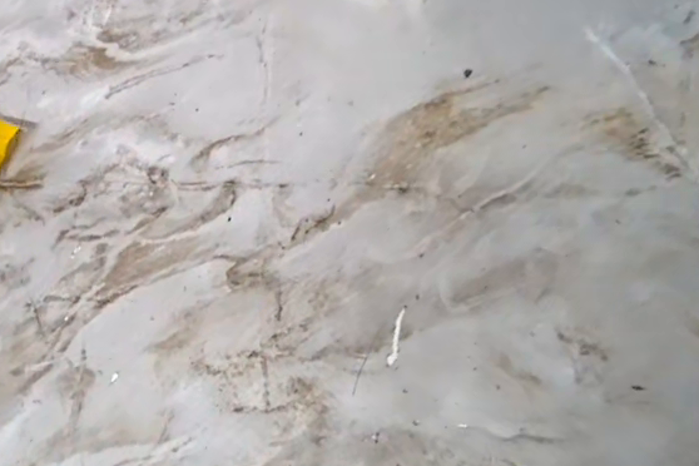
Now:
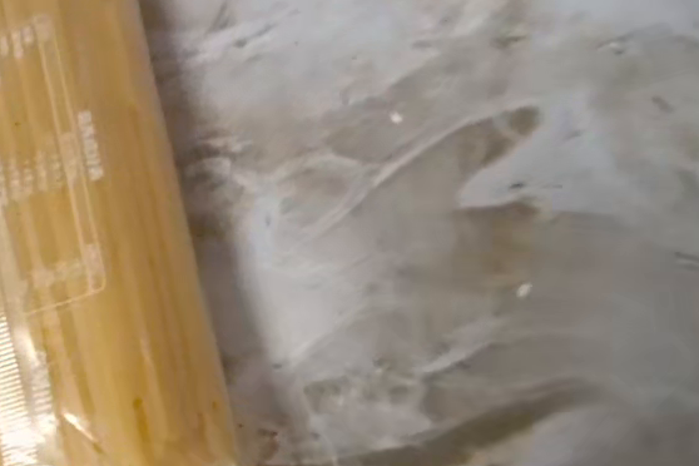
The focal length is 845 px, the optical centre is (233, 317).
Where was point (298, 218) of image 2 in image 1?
out of view
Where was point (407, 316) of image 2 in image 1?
out of view
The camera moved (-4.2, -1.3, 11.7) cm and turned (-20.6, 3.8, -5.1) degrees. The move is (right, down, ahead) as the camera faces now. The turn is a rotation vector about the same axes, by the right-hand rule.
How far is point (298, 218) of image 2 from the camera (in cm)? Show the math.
Same point in image 1: out of view, so can't triangulate
Depth by eye ≈ 17.6 cm
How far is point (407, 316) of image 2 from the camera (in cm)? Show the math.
Same point in image 1: out of view, so can't triangulate
Depth by eye ≈ 16.6 cm
